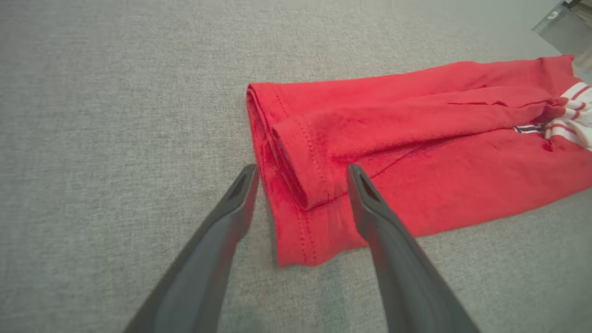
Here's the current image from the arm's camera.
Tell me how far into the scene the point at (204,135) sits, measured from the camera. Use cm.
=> 13.7 cm.
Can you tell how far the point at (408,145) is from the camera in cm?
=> 14.5 cm.
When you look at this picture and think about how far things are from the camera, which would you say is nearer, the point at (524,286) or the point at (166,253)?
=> The point at (166,253).
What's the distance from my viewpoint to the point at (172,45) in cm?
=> 16.7 cm.
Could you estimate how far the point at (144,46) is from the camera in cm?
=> 16.1 cm.
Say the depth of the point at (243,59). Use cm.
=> 17.5 cm.
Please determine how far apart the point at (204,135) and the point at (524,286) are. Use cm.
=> 24.0 cm.
